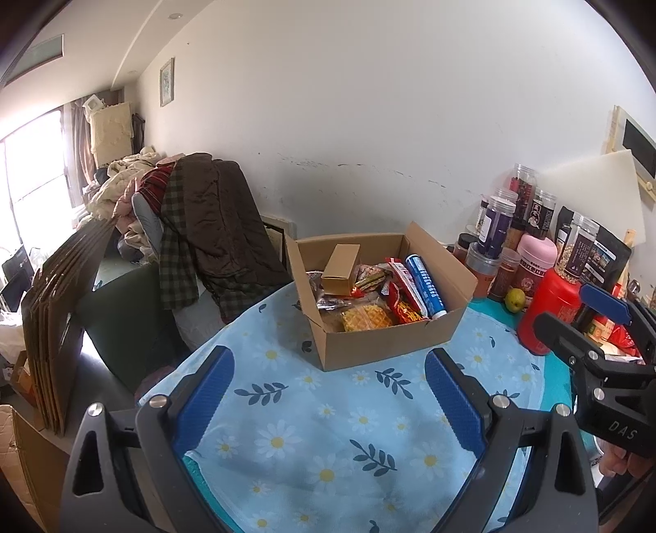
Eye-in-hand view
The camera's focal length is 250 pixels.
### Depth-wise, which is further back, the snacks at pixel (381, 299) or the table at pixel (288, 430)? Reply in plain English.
The snacks, it's more distant.

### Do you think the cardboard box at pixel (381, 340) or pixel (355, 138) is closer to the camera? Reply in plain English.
The cardboard box at pixel (381, 340), I think.

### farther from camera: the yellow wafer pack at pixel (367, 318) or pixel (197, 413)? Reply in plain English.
Farther: the yellow wafer pack at pixel (367, 318)

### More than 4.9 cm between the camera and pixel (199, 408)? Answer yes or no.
Yes

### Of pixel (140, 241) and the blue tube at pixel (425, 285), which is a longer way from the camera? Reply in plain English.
That's pixel (140, 241).

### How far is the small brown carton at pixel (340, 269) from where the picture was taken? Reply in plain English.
Depth: 40.1 cm.

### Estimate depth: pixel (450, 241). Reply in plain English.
The depth is 67.2 cm.

